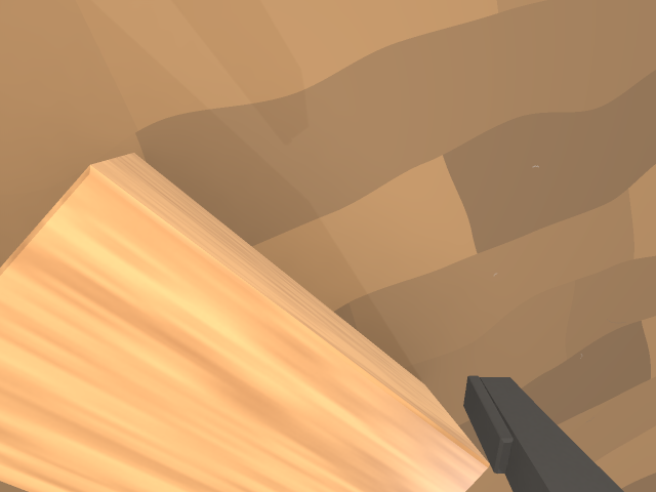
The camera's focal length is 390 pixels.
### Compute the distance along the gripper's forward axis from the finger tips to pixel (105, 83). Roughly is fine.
About 2 cm.

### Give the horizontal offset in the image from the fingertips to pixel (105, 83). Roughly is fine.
Left: 2 cm.

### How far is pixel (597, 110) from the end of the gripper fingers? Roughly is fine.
About 13 cm.

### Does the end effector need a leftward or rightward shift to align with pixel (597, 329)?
Right.

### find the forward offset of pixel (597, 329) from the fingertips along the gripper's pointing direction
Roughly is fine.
About 5 cm.

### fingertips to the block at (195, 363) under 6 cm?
Yes.

